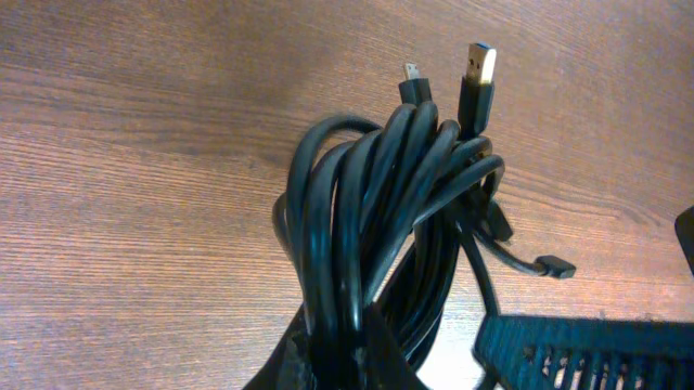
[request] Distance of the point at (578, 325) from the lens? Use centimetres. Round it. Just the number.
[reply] 11
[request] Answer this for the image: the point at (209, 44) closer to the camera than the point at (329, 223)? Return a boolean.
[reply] false
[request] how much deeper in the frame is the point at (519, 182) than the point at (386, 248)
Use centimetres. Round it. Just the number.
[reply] 25
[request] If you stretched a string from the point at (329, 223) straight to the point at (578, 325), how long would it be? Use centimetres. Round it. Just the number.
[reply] 9
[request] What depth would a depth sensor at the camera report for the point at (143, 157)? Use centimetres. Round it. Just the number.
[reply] 21
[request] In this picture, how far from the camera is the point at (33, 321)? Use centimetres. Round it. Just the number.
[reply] 18
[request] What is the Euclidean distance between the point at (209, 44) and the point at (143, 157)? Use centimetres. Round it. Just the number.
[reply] 8
